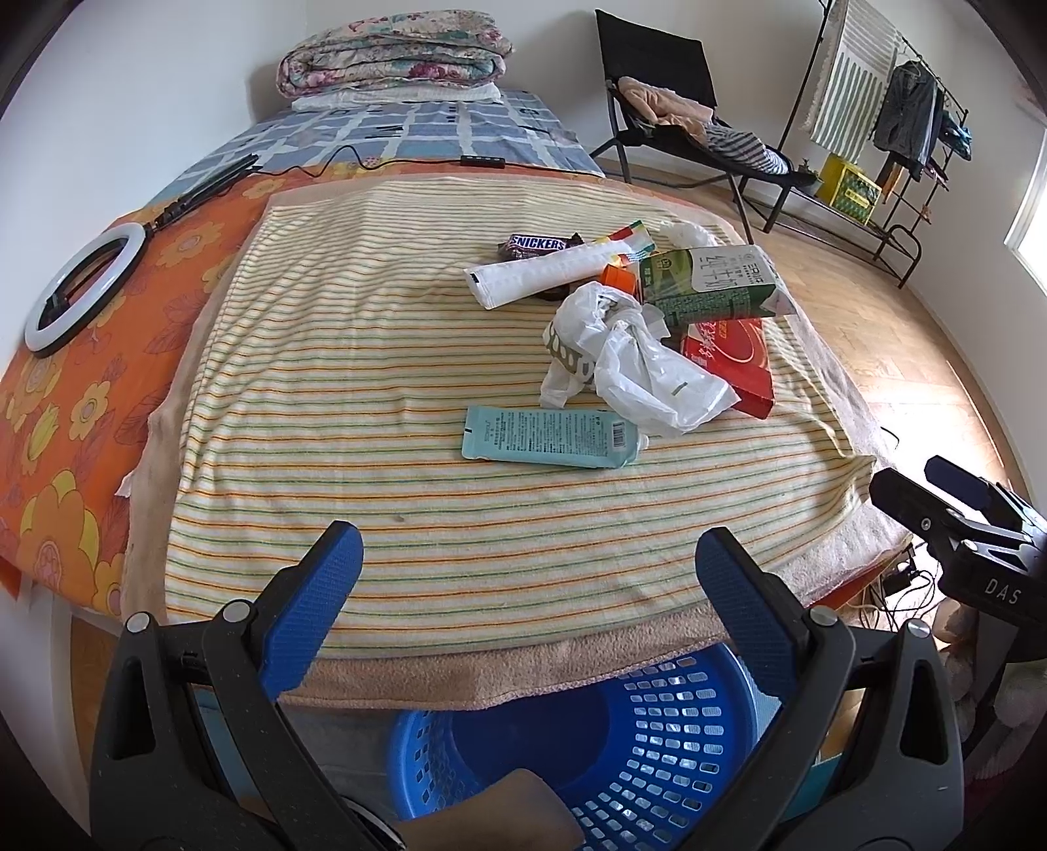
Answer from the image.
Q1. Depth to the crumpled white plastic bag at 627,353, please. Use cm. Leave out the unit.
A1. 23.6

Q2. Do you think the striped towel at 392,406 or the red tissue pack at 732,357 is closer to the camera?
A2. striped towel

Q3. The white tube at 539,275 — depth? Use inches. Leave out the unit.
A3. 11.8

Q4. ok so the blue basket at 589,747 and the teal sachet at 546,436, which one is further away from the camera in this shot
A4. blue basket

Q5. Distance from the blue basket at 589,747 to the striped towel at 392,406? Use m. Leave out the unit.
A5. 0.415

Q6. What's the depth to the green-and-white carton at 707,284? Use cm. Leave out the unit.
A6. 26.8

